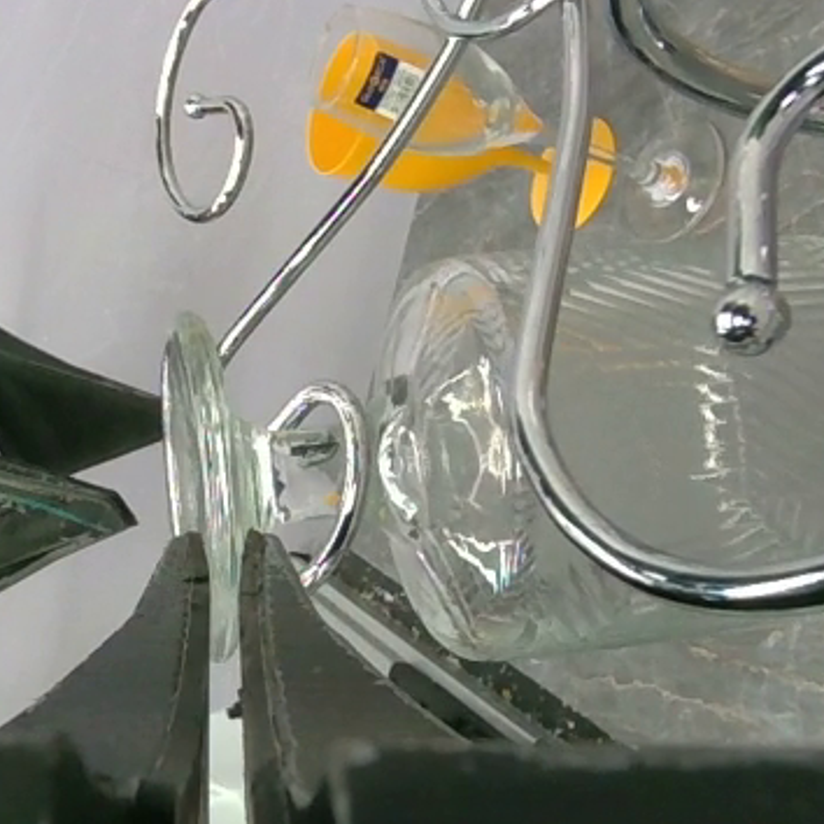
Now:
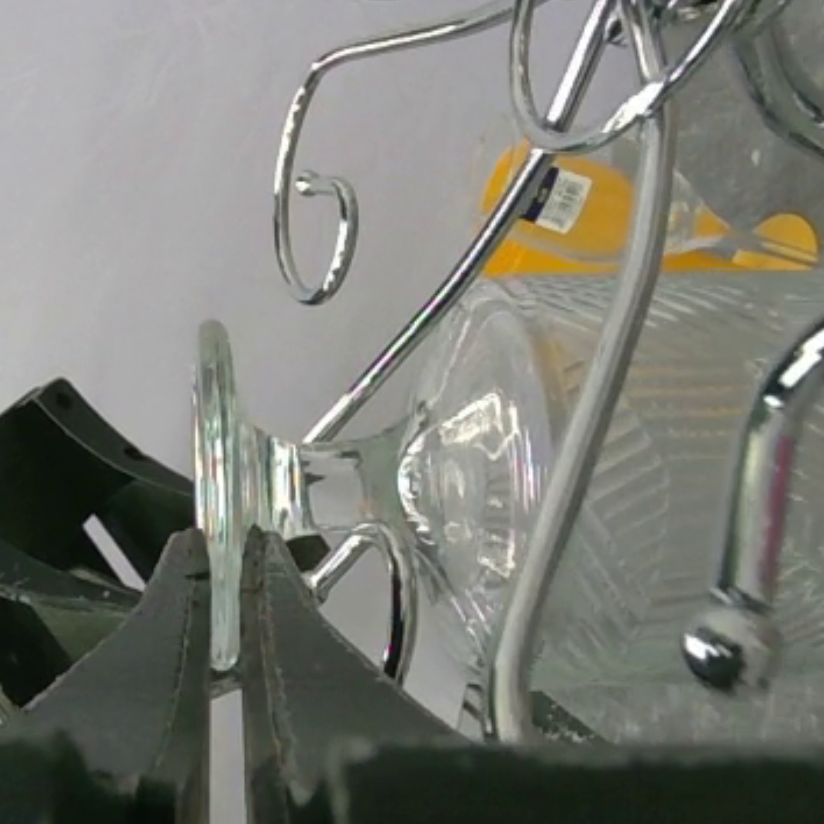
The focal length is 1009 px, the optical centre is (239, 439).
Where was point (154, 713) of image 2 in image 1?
on the gripper
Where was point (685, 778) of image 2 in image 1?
on the gripper
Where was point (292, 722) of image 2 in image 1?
on the gripper
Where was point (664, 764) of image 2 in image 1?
on the gripper
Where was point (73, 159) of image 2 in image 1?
out of view
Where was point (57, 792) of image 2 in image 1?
on the gripper
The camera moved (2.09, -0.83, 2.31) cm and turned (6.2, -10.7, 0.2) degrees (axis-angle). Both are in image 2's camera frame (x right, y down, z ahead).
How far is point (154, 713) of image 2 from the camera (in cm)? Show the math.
Same point in image 1: it moves with the camera, so can't triangulate
Depth by eye ≈ 8.2 cm
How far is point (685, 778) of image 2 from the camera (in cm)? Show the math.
Same point in image 1: it moves with the camera, so can't triangulate
Depth by eye ≈ 3.3 cm
